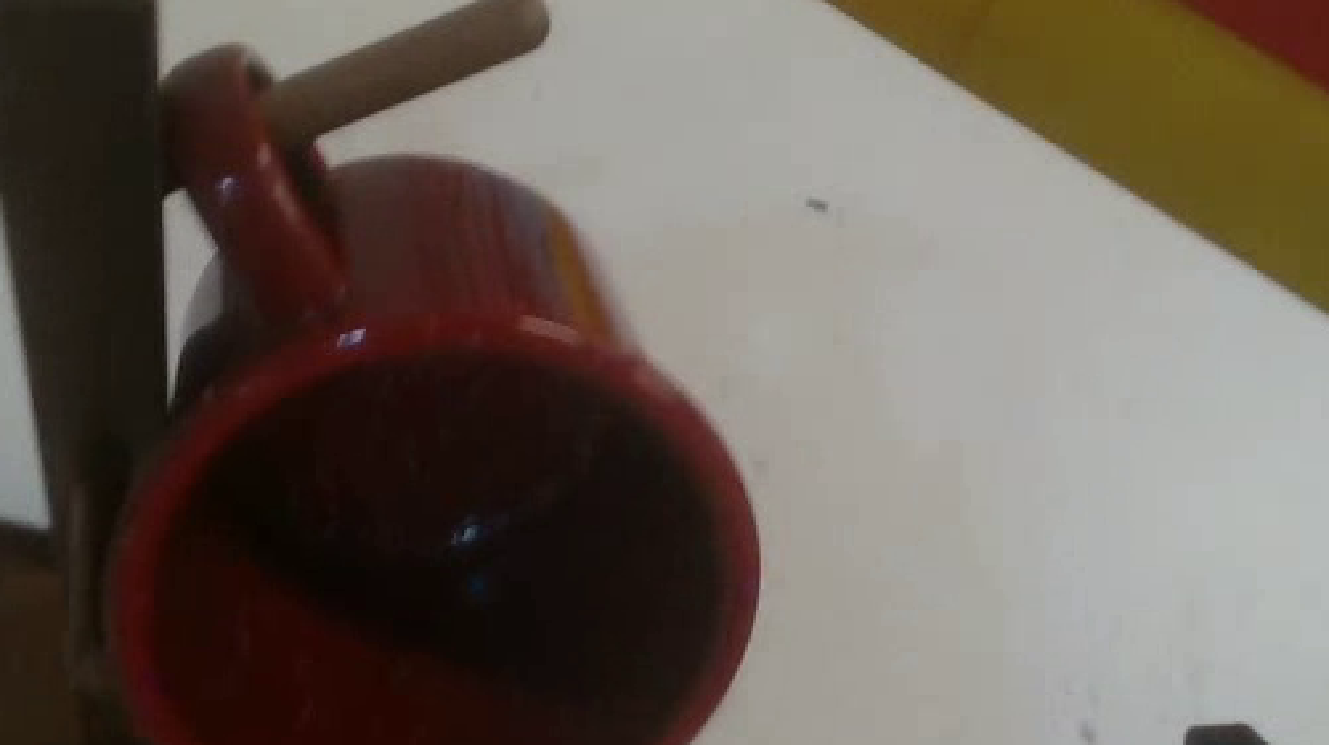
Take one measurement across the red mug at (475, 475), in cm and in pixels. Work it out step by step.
Actual span ≈ 9.3 cm
Opposite edges: (167, 440), (750, 507)
Span in pixels = sqrt((750 - 167)^2 + (507 - 440)^2) = 587 px
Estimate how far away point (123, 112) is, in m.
0.230
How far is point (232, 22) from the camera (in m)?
0.616
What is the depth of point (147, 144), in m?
0.237
